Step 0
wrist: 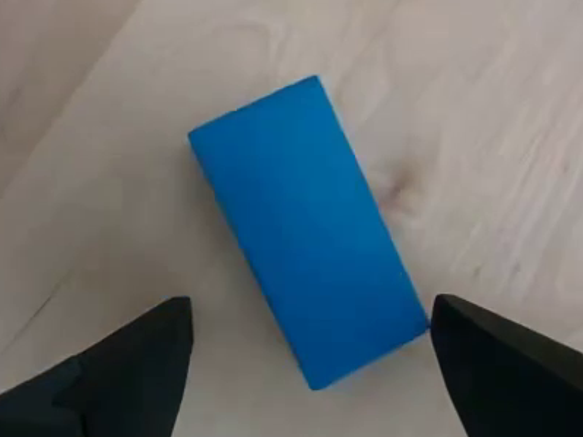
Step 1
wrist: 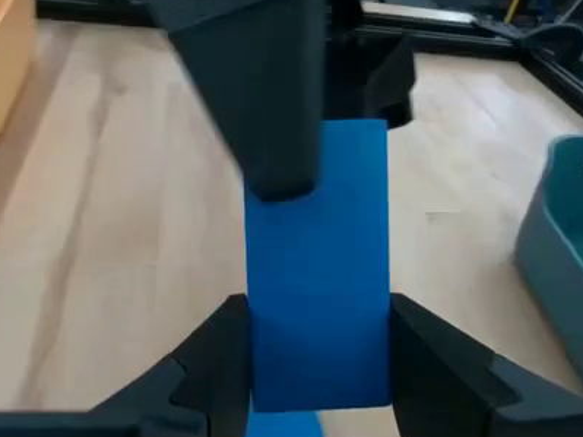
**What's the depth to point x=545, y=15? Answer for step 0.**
118 mm

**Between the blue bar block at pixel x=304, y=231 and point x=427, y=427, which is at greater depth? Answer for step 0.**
point x=427, y=427

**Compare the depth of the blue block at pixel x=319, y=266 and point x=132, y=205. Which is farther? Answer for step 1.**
point x=132, y=205

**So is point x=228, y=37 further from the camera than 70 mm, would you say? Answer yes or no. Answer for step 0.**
yes

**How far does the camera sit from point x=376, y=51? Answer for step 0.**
111 mm

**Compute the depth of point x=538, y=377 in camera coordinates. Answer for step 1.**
68 mm

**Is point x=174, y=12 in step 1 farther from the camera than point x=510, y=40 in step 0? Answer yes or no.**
no

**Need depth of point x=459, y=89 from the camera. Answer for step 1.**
544 mm

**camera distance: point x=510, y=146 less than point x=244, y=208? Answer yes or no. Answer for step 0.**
no

